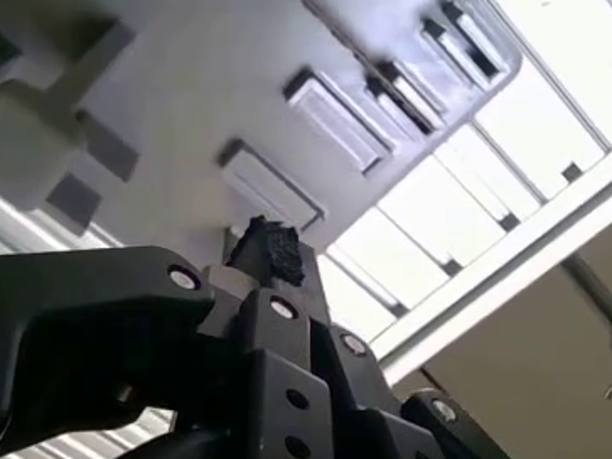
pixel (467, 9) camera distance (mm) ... 307
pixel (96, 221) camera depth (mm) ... 349
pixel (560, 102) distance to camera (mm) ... 344
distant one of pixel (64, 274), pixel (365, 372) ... pixel (365, 372)
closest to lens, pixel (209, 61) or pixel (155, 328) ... pixel (155, 328)
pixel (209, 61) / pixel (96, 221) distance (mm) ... 104
